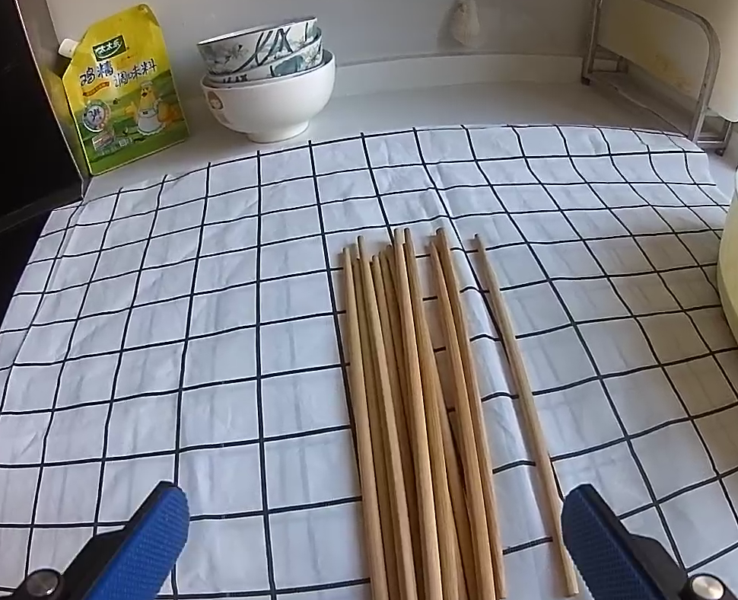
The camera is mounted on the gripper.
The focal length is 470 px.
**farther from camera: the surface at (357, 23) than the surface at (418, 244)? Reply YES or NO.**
YES

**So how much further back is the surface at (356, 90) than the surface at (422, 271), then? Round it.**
9 inches

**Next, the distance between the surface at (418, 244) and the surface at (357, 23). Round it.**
13 inches

